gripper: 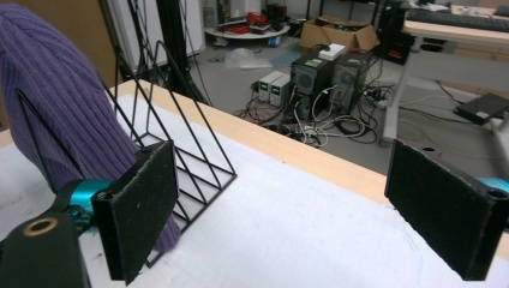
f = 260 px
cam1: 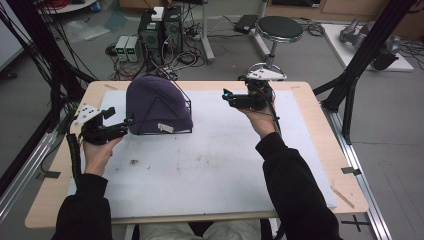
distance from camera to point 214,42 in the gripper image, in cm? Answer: 286.4 cm.
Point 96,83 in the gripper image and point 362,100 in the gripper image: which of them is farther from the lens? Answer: Point 362,100 in the gripper image.
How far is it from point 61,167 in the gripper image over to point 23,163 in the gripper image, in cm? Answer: 14.6 cm.
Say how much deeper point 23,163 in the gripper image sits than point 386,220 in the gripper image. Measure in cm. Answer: 7.2 cm.
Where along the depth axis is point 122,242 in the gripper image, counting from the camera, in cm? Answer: 6.5 cm.
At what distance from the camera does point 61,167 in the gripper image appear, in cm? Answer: 31.2 cm.
